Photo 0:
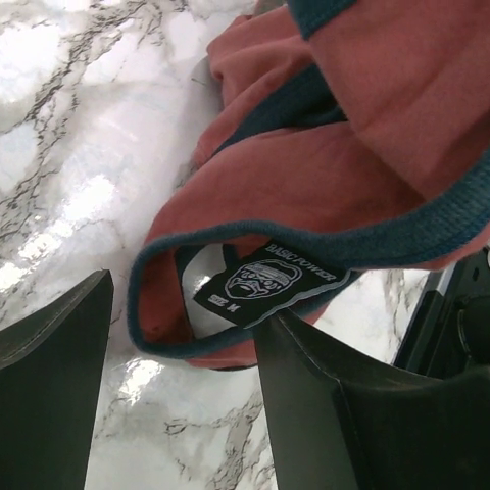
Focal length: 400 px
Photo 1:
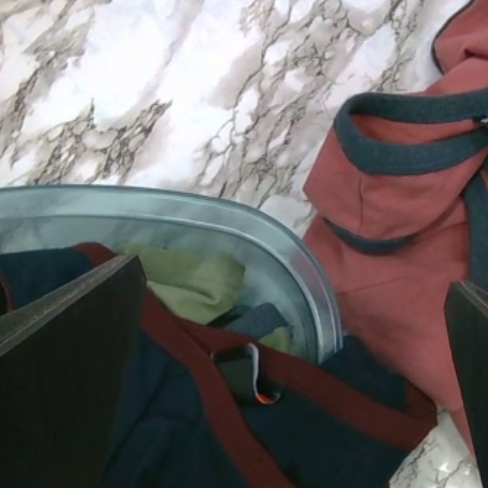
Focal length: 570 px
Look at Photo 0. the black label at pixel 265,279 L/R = right
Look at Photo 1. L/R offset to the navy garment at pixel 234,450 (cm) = left by 2.9
